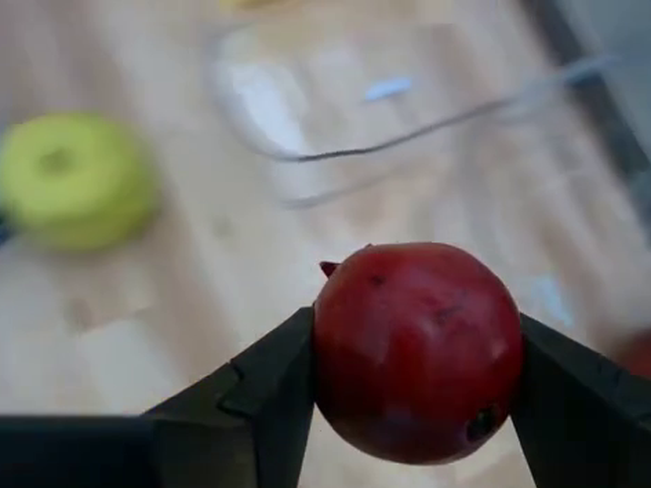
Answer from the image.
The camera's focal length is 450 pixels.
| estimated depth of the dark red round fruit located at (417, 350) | 7.8 centimeters |
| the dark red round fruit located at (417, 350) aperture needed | 4.1 centimeters |
